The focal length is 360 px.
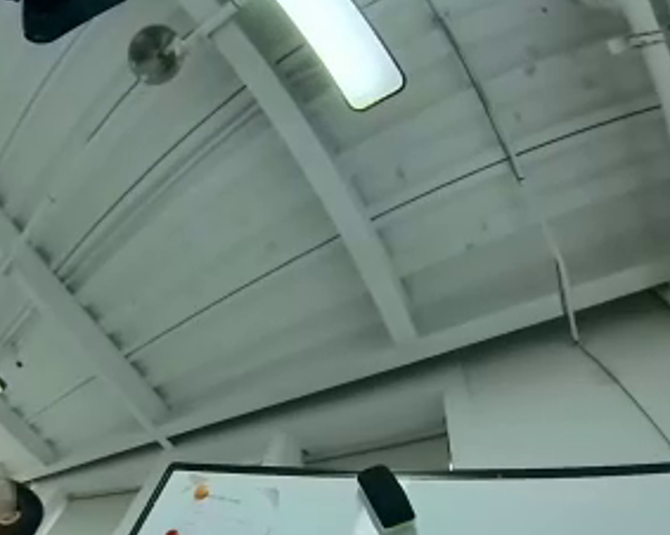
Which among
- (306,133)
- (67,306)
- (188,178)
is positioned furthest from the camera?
(67,306)

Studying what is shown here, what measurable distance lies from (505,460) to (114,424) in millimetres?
2708

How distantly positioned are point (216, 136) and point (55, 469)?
3.466 meters

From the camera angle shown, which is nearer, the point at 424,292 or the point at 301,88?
the point at 301,88

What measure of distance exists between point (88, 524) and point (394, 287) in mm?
3086

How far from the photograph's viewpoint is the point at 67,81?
146.9 centimetres

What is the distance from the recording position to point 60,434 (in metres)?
2.463

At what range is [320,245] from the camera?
1.689 metres

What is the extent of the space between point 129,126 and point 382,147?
111.7 centimetres

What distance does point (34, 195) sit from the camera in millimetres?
1686

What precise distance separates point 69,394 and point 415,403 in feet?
8.580

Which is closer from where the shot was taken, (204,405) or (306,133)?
(306,133)

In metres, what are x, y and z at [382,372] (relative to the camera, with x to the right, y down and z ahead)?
(0.253, 0.512, 1.797)

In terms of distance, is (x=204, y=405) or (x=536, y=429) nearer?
(x=536, y=429)

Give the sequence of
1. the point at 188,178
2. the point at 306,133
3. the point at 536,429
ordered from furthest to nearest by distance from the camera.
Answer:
the point at 188,178
the point at 306,133
the point at 536,429

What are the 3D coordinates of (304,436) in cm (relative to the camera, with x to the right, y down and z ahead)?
(-12.6, 85.1, 169.7)

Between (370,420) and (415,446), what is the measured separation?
24.4 centimetres

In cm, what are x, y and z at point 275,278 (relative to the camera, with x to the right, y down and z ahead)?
(-28.1, 4.5, 176.4)

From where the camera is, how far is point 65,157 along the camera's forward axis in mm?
1607

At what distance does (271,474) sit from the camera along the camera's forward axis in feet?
1.857

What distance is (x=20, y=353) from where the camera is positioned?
2.133 m

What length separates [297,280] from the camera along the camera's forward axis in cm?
176.0

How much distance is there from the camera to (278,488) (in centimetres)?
53.1
